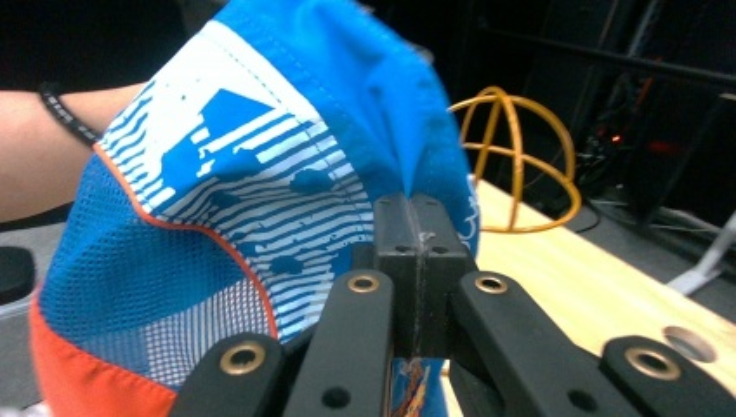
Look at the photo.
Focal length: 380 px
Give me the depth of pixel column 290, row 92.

11.6 cm

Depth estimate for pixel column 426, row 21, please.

141.9 cm

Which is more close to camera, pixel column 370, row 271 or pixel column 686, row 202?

pixel column 370, row 271

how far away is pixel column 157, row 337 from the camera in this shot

11.4 cm

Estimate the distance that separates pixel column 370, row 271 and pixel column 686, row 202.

225.3 cm

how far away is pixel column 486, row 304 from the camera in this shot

6.6 cm

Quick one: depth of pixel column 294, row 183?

11.9 cm

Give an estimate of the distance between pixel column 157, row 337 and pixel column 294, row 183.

6.2 cm

